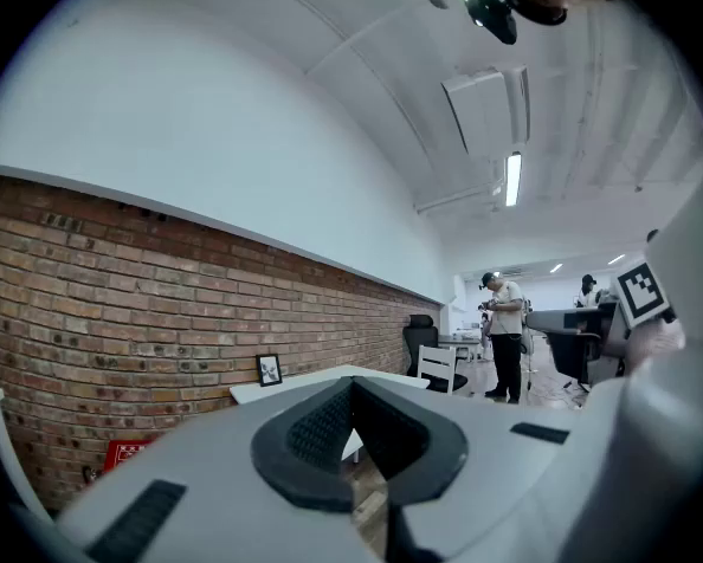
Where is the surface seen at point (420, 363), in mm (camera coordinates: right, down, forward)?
(608, 718, 1425)

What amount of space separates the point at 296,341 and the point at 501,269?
4142 mm

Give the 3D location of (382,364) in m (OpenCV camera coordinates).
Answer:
(0.300, 0.792, 1.587)

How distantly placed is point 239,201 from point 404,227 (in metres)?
1.839

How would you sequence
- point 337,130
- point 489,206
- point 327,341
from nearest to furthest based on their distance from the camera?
point 327,341 < point 337,130 < point 489,206

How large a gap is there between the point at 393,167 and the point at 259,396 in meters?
2.760

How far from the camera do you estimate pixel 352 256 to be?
1.207m

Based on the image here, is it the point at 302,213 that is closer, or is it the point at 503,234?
the point at 302,213

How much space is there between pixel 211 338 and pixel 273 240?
517 millimetres

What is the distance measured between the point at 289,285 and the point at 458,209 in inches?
139.33

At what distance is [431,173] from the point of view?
2302 millimetres

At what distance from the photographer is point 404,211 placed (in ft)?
7.149

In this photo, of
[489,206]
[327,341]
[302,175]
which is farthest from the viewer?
[489,206]

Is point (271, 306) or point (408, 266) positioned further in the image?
point (408, 266)

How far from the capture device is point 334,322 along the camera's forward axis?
46.78 inches

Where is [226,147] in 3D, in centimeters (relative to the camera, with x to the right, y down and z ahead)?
(-55.7, -61.1, 59.3)

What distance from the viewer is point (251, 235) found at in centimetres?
72.5

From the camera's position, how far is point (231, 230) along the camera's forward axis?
25.87 inches

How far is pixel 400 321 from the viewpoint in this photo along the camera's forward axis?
1993 mm

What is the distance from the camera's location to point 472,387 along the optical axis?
2225 millimetres

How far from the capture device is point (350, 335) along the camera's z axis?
1.298m

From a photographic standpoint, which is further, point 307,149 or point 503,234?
point 503,234

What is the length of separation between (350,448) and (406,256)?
1.890m
